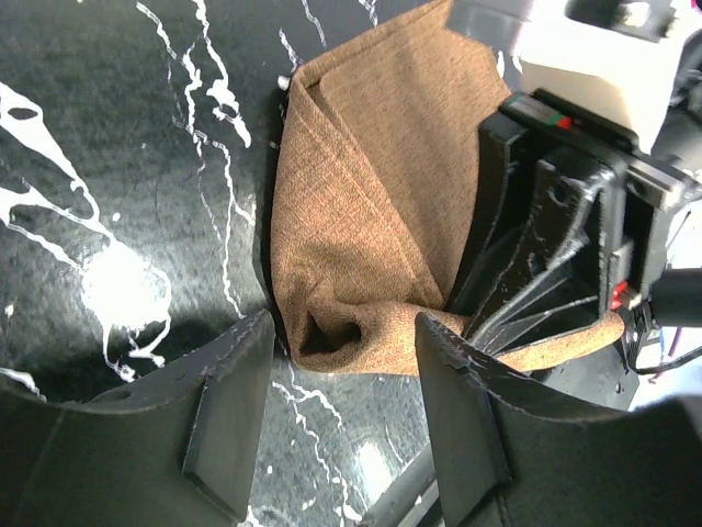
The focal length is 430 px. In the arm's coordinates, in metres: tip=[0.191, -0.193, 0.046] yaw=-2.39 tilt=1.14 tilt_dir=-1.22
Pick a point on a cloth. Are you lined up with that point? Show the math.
Cloth: at (376, 181)
Going straight down, the gripper lands at: (296, 321)
Error right in the picture: about 0.023 m
Error up in the picture: about 0.058 m
Picture right, in the arm's axes = (cos(yaw), sin(yaw)) = (cos(-2.39), sin(-2.39)) = (-0.731, -0.683)
Picture up, in the arm's axes = (-sin(yaw), cos(yaw)) = (0.683, -0.731)
Move = error right * picture right + error up * picture up = 0.023 * (-0.731, -0.683) + 0.058 * (0.683, -0.731) = (0.023, -0.058) m
Target = tip + move = (0.191, -0.193) + (0.023, -0.058) = (0.214, -0.251) m
Length of the move = sqrt(0.023^2 + (-0.058)^2) = 0.062 m
Lined up (within 0.02 m)? 0.062 >= 0.02, so no
